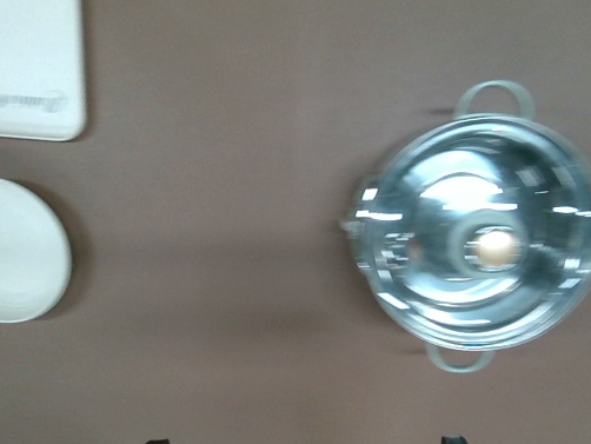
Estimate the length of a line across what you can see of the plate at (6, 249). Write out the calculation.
Real size: about 19.2 cm
Edge pixels: (14, 183), (14, 322)
Size in pixels = 322 - 183 = 139 px
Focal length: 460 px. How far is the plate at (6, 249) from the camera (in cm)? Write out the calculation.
Distance from the camera = focal length * real size / size in pixels = 460 * 19.2 / 139 = 63.5 cm
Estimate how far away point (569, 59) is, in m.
0.53
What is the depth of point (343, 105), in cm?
56.0
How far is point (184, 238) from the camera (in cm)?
61.1
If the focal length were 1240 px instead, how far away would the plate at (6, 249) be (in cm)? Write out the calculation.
Distance from the camera = focal length * real size / size in pixels = 1240 * 19.2 / 139 = 171.3 cm
